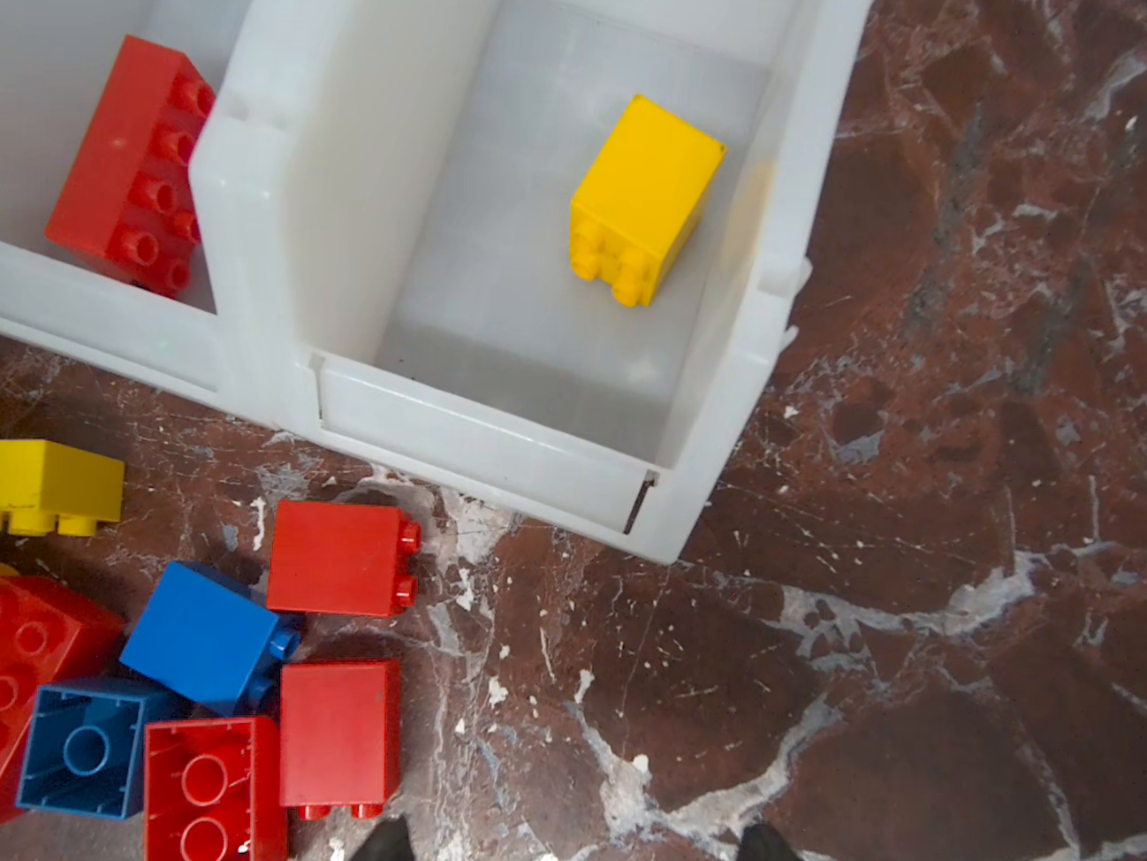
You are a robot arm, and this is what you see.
(1) The yellow brick @ (x=637, y=204) is fixed in place; which horizontal direction should the blue lego @ (x=84, y=760) be shifted to reach it?
Solution: right
(2) Which side of the yellow brick @ (x=637, y=204) is the red lego @ (x=36, y=635) on in the image, left or right?
Solution: left
(3) Is the yellow brick @ (x=637, y=204) too big across to fit between gripper fingers set to 2.4 cm? (Y/N)
Solution: Y
